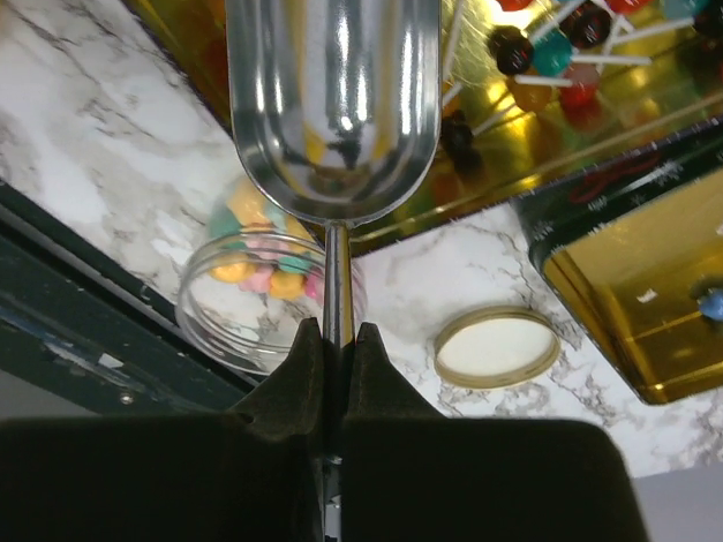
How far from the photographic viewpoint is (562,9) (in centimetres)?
15.8

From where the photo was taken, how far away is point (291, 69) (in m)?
0.115

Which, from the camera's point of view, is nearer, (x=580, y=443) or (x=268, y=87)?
(x=580, y=443)

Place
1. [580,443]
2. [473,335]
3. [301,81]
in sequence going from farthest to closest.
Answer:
1. [473,335]
2. [301,81]
3. [580,443]

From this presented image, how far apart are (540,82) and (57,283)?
0.283 m

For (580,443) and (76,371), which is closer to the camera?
(580,443)

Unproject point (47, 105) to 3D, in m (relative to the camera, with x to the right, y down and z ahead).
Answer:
(-0.135, -0.071, 0.193)

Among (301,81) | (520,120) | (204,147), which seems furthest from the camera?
(204,147)

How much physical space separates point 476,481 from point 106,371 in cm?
36.9

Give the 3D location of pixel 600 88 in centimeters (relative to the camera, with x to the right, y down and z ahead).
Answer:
(9.4, -7.2, 17.5)

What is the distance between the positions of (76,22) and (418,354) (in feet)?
0.866

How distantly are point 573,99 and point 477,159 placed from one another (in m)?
0.043

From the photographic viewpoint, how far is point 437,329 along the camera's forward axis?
1.000 ft

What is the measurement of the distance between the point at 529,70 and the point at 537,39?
0.035 ft

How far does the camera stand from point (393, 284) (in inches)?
10.74

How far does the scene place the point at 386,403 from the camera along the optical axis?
3.14 inches

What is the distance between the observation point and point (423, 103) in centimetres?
12.3

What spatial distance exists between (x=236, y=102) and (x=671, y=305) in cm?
28.9

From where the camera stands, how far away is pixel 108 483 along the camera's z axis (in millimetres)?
31

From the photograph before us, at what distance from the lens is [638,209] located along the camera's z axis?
0.166 metres

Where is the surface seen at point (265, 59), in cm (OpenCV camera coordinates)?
(-2.4, -5.4, 11.4)

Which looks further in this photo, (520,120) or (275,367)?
(275,367)

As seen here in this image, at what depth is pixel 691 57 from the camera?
0.535 feet
